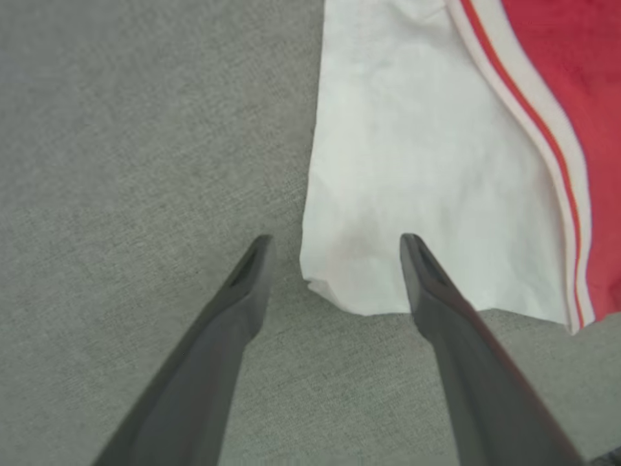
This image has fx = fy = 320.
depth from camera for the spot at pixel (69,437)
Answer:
Approx. 17.8 centimeters.
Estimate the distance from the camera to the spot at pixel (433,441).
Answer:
Approx. 16.8 centimeters.
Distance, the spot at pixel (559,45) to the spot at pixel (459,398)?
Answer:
Approx. 13.9 centimeters.
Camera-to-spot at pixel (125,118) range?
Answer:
Approx. 14.0 centimeters.
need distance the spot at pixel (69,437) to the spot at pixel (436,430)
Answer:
Approx. 20.3 centimeters.
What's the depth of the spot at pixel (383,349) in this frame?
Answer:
Approx. 15.4 centimeters.
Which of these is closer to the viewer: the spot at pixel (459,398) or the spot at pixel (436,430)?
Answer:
The spot at pixel (459,398).
